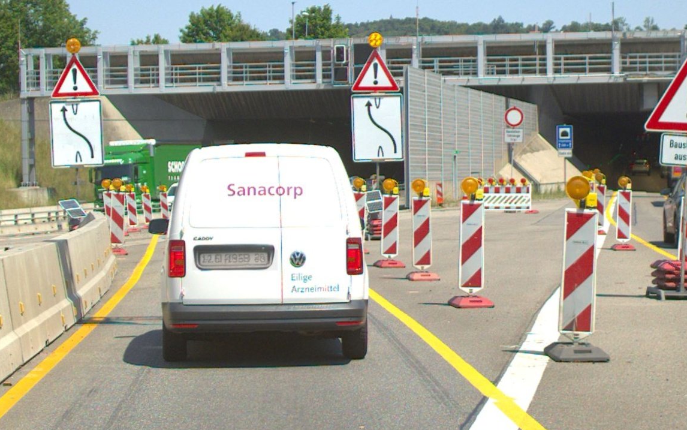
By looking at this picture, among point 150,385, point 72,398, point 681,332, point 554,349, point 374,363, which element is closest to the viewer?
point 72,398

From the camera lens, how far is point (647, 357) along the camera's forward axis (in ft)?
57.6

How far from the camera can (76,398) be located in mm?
14435

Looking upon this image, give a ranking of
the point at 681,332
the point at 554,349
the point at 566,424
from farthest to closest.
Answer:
the point at 681,332, the point at 554,349, the point at 566,424

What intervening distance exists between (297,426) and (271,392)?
6.86 ft

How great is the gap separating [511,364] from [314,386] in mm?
2226

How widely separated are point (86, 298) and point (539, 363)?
656 centimetres

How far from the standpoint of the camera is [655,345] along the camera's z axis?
744 inches

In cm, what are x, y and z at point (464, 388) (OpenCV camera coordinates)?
(88, 126, 1504)

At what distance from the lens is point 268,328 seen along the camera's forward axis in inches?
644

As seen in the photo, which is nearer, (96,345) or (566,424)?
(566,424)

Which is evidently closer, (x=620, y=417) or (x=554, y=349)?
(x=620, y=417)

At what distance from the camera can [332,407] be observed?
547 inches

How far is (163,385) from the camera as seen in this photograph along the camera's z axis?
51.1 ft

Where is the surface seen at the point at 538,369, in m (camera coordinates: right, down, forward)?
(1.57, 1.23, 16.49)

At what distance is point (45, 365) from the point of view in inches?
675

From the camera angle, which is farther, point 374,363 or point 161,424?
point 374,363

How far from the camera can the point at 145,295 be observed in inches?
1092

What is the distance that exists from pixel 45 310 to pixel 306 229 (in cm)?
283

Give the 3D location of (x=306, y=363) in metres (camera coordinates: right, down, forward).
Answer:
(-0.31, 1.24, 17.18)

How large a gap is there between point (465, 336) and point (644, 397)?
571cm

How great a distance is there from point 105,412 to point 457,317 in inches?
373

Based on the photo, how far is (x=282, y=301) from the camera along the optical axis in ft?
53.8
